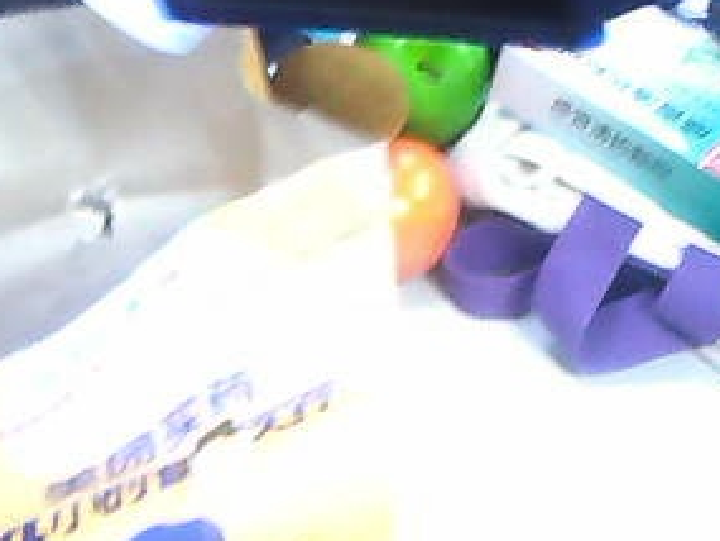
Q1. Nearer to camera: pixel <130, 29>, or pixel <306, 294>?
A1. Pixel <130, 29>

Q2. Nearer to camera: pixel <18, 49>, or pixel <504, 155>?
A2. Pixel <18, 49>

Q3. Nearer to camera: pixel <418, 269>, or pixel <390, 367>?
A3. Pixel <390, 367>

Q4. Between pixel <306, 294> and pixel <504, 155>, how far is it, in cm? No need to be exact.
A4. About 33 cm

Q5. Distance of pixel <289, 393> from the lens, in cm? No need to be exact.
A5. About 29 cm

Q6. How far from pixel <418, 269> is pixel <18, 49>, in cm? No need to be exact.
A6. About 32 cm

